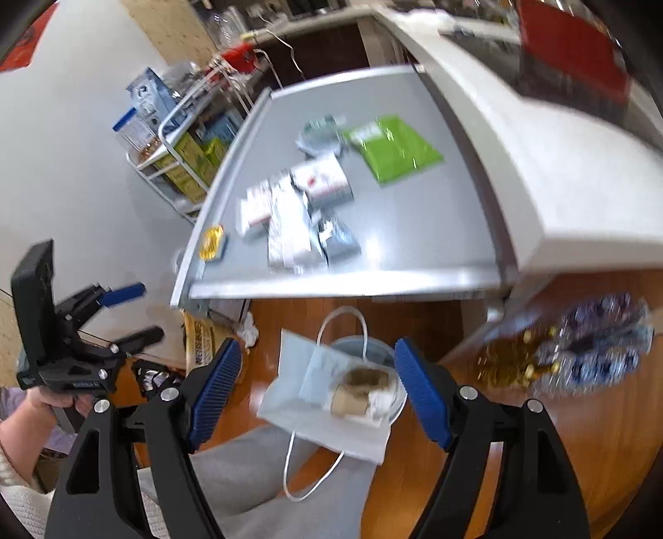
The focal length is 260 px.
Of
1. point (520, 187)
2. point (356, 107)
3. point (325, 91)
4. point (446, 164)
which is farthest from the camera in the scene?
point (325, 91)

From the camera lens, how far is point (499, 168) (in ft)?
0.413

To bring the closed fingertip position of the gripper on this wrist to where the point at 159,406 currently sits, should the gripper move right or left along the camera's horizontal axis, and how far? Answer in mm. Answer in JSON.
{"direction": "left", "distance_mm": 53}

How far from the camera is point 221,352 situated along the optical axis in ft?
0.320

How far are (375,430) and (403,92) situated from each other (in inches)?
27.60

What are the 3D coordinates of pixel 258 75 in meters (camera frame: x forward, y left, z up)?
(0.902, 0.286, 0.966)

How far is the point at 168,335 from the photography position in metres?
0.754

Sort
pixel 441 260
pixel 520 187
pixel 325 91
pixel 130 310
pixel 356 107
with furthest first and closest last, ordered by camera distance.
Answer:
pixel 130 310 → pixel 325 91 → pixel 356 107 → pixel 441 260 → pixel 520 187

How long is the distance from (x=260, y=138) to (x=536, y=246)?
473 mm

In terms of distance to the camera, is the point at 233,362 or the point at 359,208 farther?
the point at 359,208

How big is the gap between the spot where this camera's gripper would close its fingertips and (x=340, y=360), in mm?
511

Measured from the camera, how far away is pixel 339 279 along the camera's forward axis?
0.795 ft

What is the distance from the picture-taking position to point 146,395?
74.9 cm

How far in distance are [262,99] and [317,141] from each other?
31.9 cm

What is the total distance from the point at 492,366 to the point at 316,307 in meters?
0.712

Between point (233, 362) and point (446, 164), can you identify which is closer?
point (233, 362)

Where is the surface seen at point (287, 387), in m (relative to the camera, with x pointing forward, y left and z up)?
(0.516, 0.067, -0.235)

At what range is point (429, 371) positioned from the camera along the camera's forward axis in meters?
0.084

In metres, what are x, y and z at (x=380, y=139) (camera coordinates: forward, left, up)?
(0.289, -0.081, 0.180)

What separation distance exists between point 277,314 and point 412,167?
2.934 ft

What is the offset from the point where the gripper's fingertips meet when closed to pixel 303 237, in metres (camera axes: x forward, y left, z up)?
(0.125, 0.016, 0.078)

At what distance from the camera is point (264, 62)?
3.096 feet

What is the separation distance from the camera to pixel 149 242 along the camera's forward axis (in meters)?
0.700

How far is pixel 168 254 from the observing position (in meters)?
0.776

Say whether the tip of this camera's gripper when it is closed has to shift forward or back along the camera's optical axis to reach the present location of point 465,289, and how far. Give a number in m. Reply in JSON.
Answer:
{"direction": "forward", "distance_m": 0.067}

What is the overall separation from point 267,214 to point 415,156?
19.5cm
